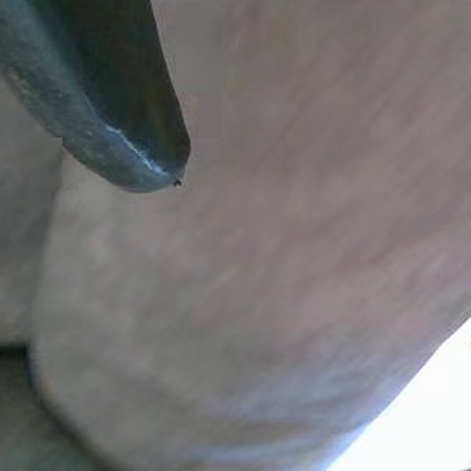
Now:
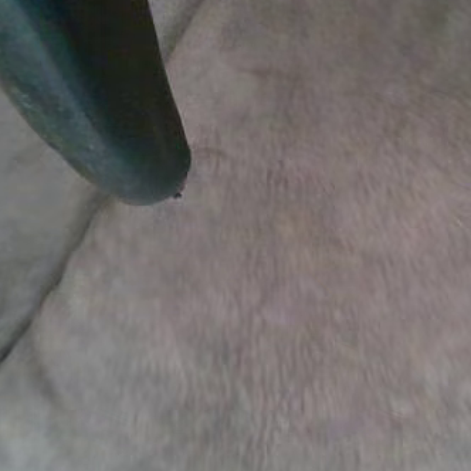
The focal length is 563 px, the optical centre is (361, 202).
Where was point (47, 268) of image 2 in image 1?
hidden
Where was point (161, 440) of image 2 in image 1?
[215, 92]
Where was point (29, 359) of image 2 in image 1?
hidden
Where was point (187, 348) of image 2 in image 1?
out of view
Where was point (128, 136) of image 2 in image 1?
on the gripper
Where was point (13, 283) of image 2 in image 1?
hidden
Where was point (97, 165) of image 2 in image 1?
on the gripper
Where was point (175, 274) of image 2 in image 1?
out of view
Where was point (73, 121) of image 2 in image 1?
on the gripper
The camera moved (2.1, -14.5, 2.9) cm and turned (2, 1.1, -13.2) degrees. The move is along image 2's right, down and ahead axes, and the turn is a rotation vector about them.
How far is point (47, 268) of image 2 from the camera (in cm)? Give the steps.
Same point in image 1: hidden, so can't triangulate
Depth by eye ≈ 27.3 cm
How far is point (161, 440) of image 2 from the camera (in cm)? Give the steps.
Same point in image 1: (215, 92)
Lens distortion: small
With the camera's turn undone = (215, 92) rotated by (-2, -1.1, 13.2) degrees = (231, 80)
Shift in y = 80 - 440 = -360 px
Pixels from centre = 80 - 202 = -122 px
Depth = (focal length × move down - pixels from centre × move ahead) / shift = (563 × (-14.5) - (-122) × 2.9) / (-360) = (-8163.5 - (-353.8)) / (-360) = -7809.7 / (-360) = 21.7 cm
